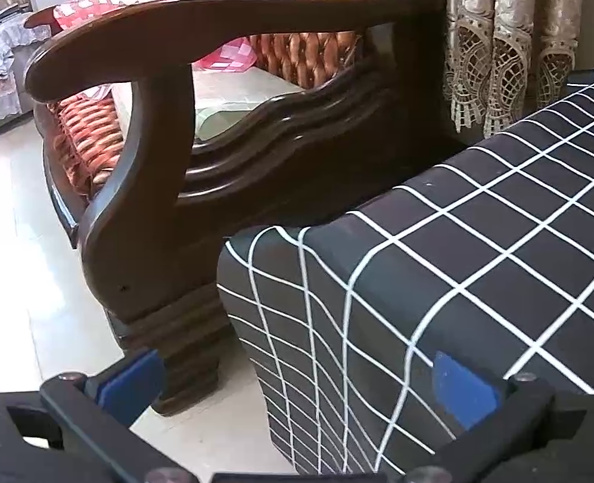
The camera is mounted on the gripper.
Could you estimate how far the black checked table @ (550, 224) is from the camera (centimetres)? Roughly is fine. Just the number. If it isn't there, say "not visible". 22
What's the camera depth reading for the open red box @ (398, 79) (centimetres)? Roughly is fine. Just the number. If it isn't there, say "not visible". not visible
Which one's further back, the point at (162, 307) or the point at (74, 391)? point at (162, 307)
